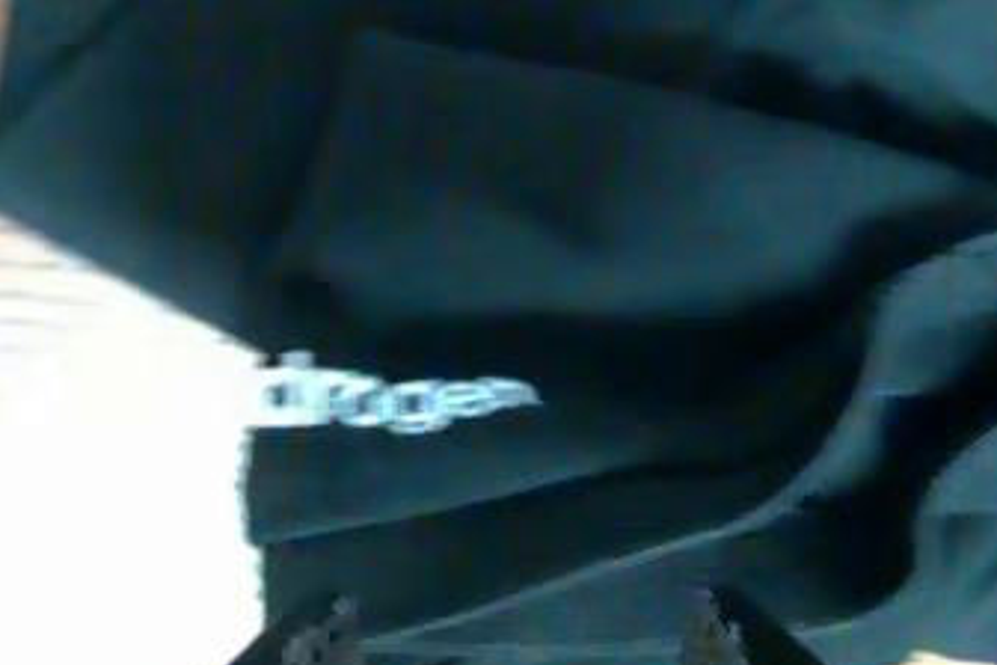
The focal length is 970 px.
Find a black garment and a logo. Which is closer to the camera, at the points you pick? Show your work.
Black garment: at (977, 188), depth ≈ 14.5 cm
Logo: at (313, 396), depth ≈ 12.1 cm
Depths: 12.1 < 14.5
Closer to the camera: logo
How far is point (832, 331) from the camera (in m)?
0.142
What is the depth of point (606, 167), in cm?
13.0
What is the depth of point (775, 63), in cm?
15.1
